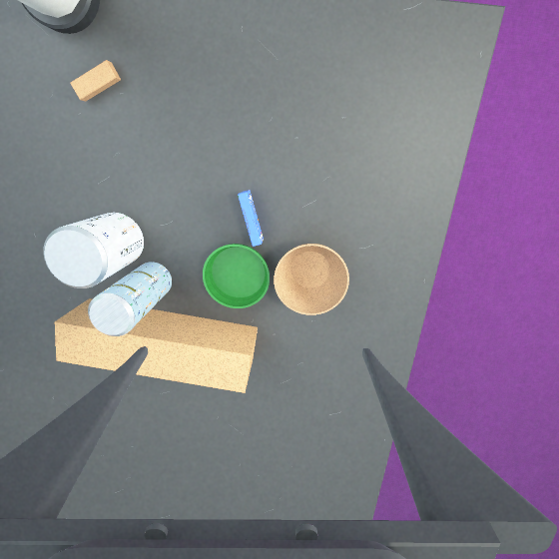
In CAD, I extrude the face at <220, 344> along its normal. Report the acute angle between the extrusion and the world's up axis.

89°

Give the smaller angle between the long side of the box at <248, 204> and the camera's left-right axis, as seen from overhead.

75°

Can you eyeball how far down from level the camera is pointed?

71°

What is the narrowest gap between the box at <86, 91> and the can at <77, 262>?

13.9 centimetres

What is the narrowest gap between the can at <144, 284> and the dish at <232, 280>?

5.1 centimetres

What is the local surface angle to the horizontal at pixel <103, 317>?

0°

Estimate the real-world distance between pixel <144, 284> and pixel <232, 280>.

12.3 centimetres

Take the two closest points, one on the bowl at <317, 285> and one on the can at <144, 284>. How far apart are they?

15.2 centimetres

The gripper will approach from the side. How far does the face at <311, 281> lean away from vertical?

89°

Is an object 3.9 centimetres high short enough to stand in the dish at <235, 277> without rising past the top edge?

no

